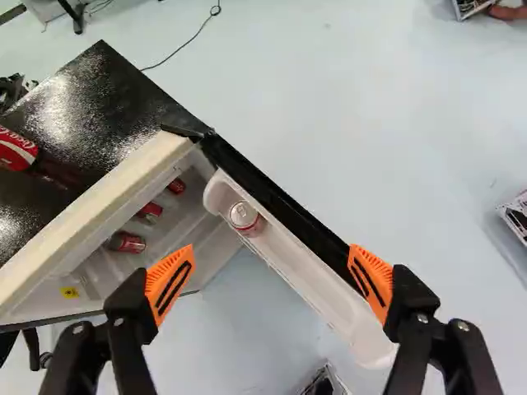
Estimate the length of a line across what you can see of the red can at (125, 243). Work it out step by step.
Physical size ≈ 6.0 cm
Edge pixels: (124, 252), (127, 233)
Apparent size = √((127 − 124)² + (252 − 233)²) = 19 px
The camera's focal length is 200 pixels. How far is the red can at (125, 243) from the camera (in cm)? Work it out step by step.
Distance = focal length × physical size ÷ apparent size = 200 × 6.0 ÷ 19 = 63.2 cm
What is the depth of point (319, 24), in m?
1.612
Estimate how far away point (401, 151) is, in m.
1.178
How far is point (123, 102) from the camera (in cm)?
36.3
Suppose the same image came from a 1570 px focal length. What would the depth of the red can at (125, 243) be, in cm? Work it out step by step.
Distance = focal length × physical size ÷ apparent size = 1570 × 6.0 ÷ 19 = 495.8 cm
